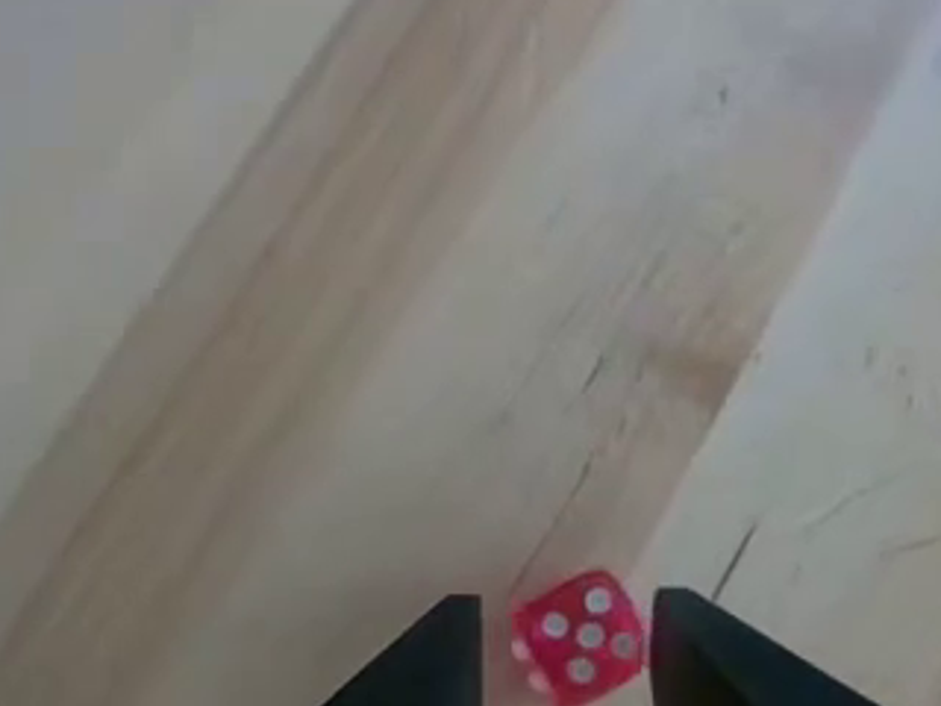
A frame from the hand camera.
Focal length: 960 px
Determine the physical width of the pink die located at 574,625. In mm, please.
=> 15 mm
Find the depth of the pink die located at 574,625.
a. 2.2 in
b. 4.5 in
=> b
